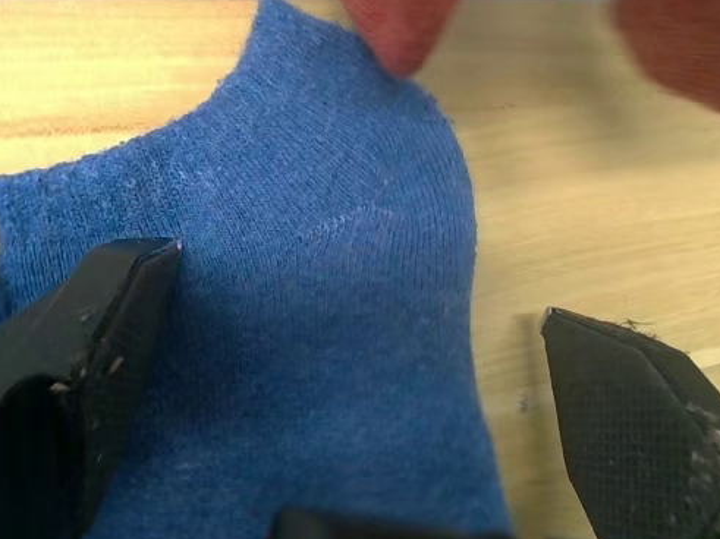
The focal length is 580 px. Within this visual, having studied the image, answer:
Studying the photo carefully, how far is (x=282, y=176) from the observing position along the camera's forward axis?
0.103 metres

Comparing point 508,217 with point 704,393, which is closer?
point 704,393

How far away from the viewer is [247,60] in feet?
0.367

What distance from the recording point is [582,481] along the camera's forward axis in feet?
0.285

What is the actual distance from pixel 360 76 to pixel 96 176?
53mm

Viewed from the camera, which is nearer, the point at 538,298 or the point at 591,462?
the point at 591,462

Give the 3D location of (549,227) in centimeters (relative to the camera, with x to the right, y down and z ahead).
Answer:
(4.0, -0.9, 12.6)

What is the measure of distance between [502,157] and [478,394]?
0.055m

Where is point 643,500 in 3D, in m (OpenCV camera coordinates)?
(0.036, 0.029, 0.075)

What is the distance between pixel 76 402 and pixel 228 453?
34 mm

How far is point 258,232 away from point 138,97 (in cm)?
4.6

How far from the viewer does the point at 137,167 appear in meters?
0.099

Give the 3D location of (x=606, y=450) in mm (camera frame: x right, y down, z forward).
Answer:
(35, 26, 83)

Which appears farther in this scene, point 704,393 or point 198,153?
point 198,153

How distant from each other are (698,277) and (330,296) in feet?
0.282

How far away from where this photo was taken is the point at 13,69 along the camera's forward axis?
0.364ft

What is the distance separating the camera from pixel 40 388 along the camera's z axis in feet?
0.189

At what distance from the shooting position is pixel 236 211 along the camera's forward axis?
99 millimetres

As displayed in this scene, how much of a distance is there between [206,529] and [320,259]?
4.5 cm

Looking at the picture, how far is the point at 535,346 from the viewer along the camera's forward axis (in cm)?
11.8

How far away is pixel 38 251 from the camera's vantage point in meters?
0.089
